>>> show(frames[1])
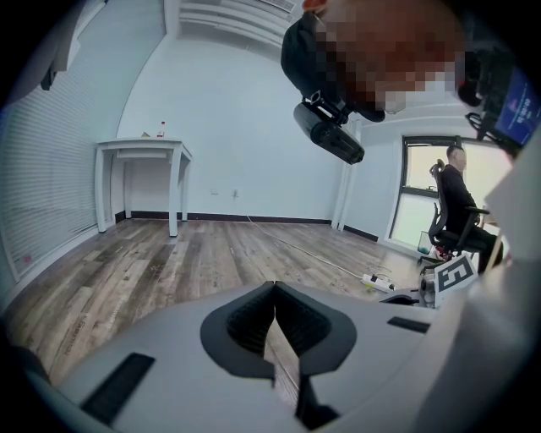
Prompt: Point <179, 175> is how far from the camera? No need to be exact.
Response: From the viewpoint of this photo, point <179, 175> is 1.2 metres away.

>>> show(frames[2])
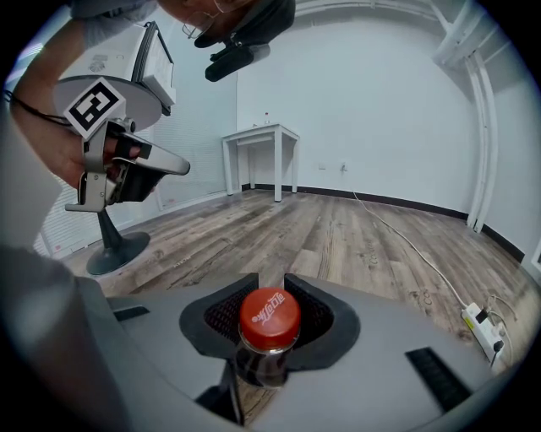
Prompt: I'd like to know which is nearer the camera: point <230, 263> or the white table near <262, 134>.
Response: Depth-wise, of point <230, 263> and the white table near <262, 134>, the nearer is point <230, 263>.

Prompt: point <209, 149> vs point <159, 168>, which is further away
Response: Between point <209, 149> and point <159, 168>, the object deeper in the scene is point <209, 149>.

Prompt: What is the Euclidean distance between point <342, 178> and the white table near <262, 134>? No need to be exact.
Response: The 3D distance between point <342, 178> and the white table near <262, 134> comes to 1.1 metres.

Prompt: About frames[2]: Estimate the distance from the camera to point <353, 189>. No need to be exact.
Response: The depth at point <353, 189> is 1.4 metres.

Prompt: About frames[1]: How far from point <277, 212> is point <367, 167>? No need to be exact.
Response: The distance from point <367, 167> to point <277, 212> is 1.7 metres.

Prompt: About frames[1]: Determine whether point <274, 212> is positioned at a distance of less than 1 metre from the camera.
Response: No.

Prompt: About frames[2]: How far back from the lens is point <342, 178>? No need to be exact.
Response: Relative to the camera, point <342, 178> sits at a depth of 1.4 metres.

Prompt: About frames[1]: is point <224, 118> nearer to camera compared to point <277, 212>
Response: Yes.

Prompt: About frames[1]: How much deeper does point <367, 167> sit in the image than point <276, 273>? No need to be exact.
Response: Point <367, 167> is more remote from the camera than point <276, 273> by 1.1 metres.

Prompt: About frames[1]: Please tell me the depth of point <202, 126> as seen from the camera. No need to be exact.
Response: The distance between the camera and point <202, 126> comes out to 1.2 metres.

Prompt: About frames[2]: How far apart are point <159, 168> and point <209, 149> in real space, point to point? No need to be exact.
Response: The real-world distance between point <159, 168> and point <209, 149> is approximately 1.5 metres.

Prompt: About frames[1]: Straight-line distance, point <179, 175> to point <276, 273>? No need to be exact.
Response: Going straight from point <179, 175> to point <276, 273> covers 1.4 metres.

